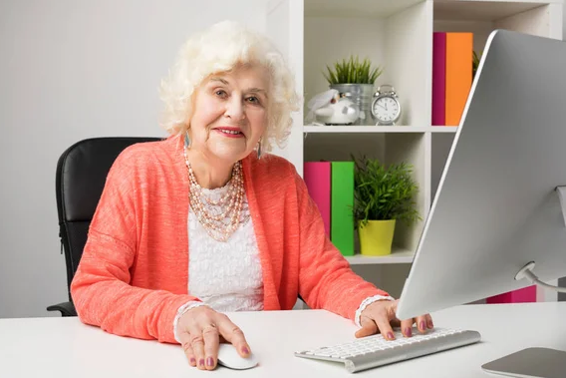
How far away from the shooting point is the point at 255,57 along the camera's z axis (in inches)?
69.5

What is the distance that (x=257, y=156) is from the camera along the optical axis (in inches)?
76.8

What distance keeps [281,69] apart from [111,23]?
3.62 ft

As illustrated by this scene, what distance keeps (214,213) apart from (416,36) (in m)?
1.19

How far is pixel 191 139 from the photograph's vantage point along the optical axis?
1847mm

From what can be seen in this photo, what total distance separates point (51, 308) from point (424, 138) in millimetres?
1412

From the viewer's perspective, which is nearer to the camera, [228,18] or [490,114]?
[490,114]

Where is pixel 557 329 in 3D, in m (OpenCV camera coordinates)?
(0.52, 0.27, 1.36)

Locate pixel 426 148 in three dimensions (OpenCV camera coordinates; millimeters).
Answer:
(514, -146, 2544)

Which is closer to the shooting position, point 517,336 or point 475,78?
point 475,78

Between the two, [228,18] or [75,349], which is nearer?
[75,349]

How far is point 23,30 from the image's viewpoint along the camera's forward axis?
8.64 feet

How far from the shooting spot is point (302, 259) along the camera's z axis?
6.09 feet

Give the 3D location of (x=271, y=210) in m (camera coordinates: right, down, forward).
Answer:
(-0.03, 0.06, 1.87)

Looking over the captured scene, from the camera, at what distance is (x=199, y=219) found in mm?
1789

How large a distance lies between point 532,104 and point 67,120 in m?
2.13

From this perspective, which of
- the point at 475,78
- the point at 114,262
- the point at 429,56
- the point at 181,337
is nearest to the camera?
the point at 475,78

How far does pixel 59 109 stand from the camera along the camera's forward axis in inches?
105

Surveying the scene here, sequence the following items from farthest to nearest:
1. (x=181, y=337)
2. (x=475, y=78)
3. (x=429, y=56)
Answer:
(x=429, y=56), (x=181, y=337), (x=475, y=78)

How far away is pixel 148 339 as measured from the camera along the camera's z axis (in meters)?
1.28

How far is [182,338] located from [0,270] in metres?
1.76

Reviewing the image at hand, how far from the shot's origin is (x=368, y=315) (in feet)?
4.51

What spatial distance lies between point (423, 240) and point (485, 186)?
11cm
